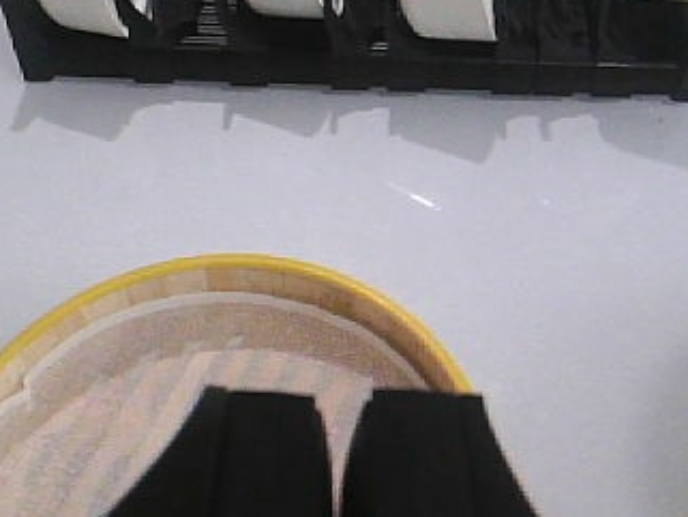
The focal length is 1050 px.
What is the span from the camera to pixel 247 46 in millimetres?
613

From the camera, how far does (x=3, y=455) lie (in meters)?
0.452

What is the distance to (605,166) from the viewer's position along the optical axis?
23.04 inches

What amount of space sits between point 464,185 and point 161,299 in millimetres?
187

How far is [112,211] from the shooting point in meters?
0.569

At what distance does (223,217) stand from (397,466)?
0.472 m

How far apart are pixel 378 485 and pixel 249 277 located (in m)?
0.382

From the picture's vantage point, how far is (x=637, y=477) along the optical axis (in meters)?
0.468

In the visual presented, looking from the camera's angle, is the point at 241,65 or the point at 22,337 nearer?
the point at 22,337

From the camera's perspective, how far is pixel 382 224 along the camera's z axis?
1.842 feet

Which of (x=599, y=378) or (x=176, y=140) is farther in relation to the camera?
(x=176, y=140)

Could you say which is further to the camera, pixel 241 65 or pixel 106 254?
pixel 241 65

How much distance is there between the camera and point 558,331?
0.517m

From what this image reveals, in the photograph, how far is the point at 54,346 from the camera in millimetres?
464

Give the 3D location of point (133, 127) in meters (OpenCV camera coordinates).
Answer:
(-0.122, -0.076, 0.606)

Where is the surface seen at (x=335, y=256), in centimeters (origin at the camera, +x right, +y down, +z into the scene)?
(-0.5, -0.1, 54.9)

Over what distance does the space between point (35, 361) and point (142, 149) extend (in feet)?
0.575

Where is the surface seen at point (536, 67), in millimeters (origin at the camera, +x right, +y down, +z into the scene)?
(111, -110, 604)

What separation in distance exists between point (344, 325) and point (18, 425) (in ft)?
0.486

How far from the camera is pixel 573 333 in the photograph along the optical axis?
517 mm

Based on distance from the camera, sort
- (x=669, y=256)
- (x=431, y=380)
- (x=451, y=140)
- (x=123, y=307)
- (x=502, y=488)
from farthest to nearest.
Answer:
(x=451, y=140) > (x=669, y=256) > (x=123, y=307) > (x=431, y=380) > (x=502, y=488)

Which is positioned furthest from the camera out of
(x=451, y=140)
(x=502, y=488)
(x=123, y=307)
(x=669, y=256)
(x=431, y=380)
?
(x=451, y=140)

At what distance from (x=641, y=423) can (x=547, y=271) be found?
0.094 metres
